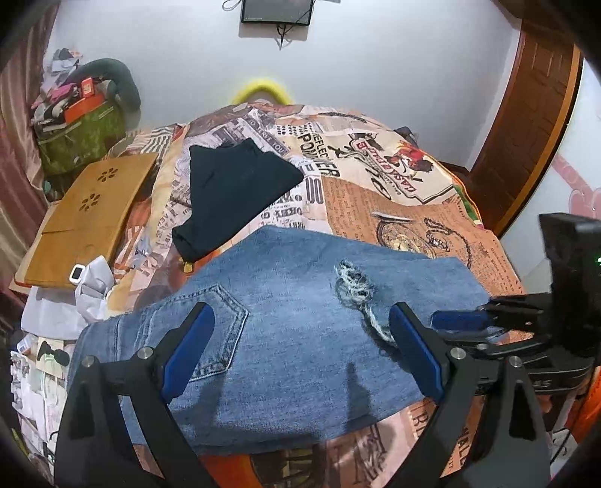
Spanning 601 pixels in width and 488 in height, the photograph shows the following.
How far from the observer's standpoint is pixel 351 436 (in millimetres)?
125

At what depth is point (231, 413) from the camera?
128 mm

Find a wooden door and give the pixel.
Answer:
[526,143]

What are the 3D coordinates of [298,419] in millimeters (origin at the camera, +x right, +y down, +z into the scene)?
(-2, 125, 128)

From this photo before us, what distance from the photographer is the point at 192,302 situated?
22.4cm

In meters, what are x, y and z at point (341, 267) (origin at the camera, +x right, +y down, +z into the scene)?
(0.046, 0.028, 0.259)

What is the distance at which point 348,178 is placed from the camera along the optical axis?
17.35 inches

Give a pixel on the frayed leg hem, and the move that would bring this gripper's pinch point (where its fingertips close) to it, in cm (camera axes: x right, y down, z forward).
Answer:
(355,289), offset (5.5, 1.3, 9.3)

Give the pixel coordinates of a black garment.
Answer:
[233,192]

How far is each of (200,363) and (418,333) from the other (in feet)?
0.550

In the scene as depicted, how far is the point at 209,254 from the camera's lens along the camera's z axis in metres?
0.346

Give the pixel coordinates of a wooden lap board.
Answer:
[86, 210]

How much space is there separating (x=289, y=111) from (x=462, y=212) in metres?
0.624

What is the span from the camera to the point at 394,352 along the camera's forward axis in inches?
6.93

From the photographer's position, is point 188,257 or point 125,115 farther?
point 125,115

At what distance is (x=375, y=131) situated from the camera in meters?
0.690

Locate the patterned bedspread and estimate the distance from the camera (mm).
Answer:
[394, 195], 510 mm

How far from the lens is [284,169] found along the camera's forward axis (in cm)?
38.8

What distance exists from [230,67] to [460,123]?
1986mm

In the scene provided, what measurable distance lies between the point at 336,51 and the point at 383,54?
0.343 meters

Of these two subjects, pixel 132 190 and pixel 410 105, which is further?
pixel 410 105

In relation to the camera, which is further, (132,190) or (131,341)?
(132,190)

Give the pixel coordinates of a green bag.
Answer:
[79, 139]
